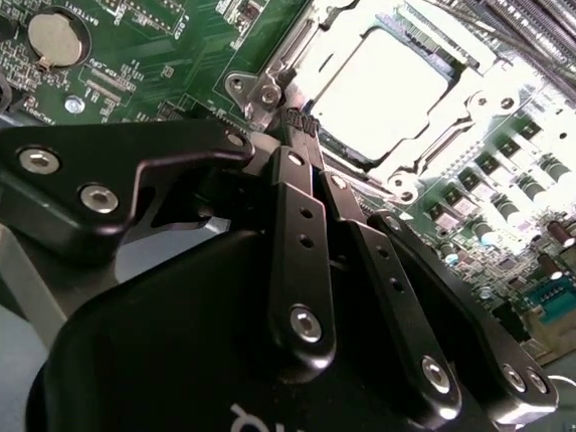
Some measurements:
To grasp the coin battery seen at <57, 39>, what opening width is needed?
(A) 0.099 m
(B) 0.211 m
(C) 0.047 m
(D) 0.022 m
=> D
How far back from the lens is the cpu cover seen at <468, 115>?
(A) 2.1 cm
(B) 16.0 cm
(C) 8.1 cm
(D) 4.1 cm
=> B
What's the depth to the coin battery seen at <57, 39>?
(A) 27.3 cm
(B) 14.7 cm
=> B
